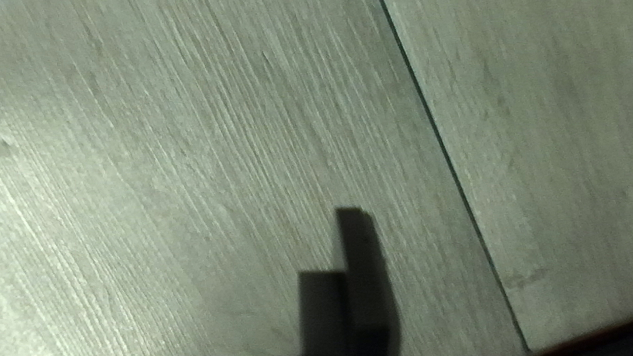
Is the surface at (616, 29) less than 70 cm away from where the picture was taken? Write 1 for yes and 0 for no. 1
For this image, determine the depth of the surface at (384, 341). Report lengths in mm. 112
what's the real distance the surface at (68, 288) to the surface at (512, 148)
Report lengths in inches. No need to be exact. 10
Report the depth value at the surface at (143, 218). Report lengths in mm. 410
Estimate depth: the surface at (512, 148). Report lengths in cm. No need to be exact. 40
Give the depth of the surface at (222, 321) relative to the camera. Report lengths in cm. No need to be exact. 43
